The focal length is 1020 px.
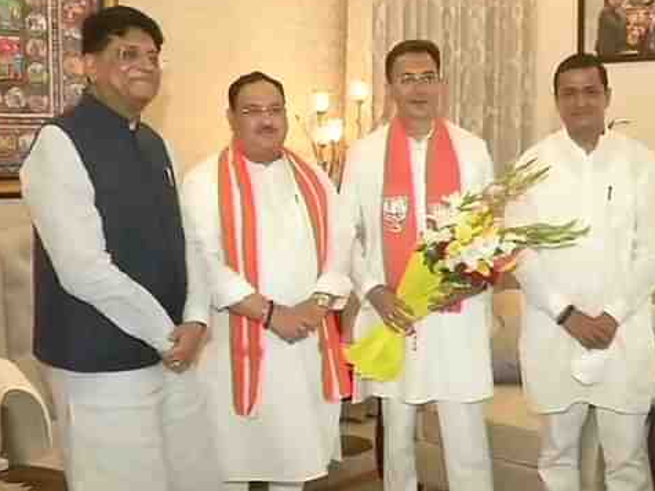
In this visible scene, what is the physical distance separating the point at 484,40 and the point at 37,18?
2.69 metres

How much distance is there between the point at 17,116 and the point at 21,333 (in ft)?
2.99

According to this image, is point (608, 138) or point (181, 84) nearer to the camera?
point (608, 138)

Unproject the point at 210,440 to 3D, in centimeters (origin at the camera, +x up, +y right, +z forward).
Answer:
(-57, -34, 297)

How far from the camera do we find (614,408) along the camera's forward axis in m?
3.12

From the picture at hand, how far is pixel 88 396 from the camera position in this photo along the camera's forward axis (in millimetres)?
2596

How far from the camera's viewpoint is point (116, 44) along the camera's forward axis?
2667mm

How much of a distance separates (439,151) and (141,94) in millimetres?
1064

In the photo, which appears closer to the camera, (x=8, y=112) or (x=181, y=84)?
(x=8, y=112)

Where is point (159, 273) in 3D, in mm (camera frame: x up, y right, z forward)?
(-75, -445, 2707)

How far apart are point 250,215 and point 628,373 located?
4.19 ft

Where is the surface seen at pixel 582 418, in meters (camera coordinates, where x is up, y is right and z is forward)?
(-0.55, 0.81, 3.23)

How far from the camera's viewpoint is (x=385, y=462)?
3364 mm

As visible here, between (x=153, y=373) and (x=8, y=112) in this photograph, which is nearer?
(x=153, y=373)

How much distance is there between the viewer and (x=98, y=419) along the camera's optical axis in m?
2.58

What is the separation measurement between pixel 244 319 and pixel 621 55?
3336mm

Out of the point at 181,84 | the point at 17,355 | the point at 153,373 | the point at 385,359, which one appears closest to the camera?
the point at 153,373

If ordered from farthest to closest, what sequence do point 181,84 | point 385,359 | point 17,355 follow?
point 181,84, point 17,355, point 385,359

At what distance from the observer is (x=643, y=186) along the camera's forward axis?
10.4 ft

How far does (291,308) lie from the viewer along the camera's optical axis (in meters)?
3.24

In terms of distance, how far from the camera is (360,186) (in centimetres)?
335

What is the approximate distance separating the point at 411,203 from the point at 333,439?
827mm

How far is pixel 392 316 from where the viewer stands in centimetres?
319
